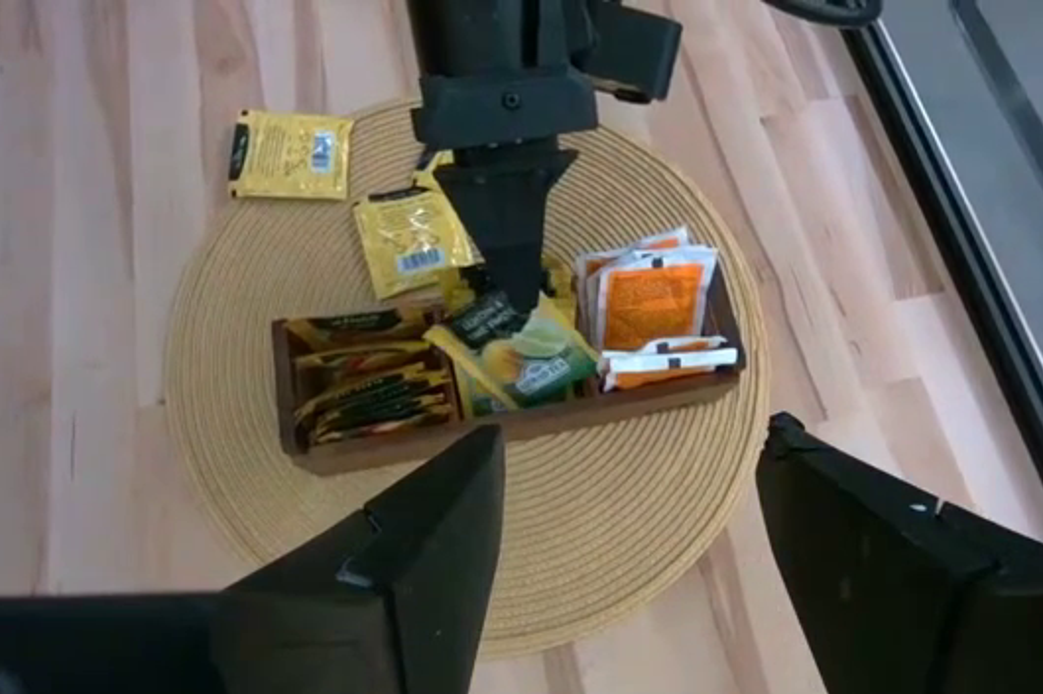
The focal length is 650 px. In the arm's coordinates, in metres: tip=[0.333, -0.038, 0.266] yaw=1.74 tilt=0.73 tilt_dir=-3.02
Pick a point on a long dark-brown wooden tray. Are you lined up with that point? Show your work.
Long dark-brown wooden tray: pixel (331, 437)
Going straight down, the gripper lands at: (576, 554)
Gap right in the picture ≈ -0.125 m
Gap up in the picture ≈ 0.050 m
Picture right, in the arm's axes = (cos(yaw), sin(yaw)) = (cos(1.74), sin(1.74)) = (-0.168, 0.986)
Picture up, in the arm's axes = (-sin(yaw), cos(yaw)) = (-0.986, -0.168)
Move = gap right × picture right + gap up × picture up = -0.125 × (-0.168, 0.986) + 0.050 × (-0.986, -0.168) = (-0.028, -0.132) m
Goal = tip + move = (0.333, -0.038) + (-0.028, -0.132) = (0.305, -0.170) m
Distance to move = √((-0.028)² + (-0.132)²) = 0.135 m
Lined up (within 0.02 m)? 0.135 ≥ 0.02, so no
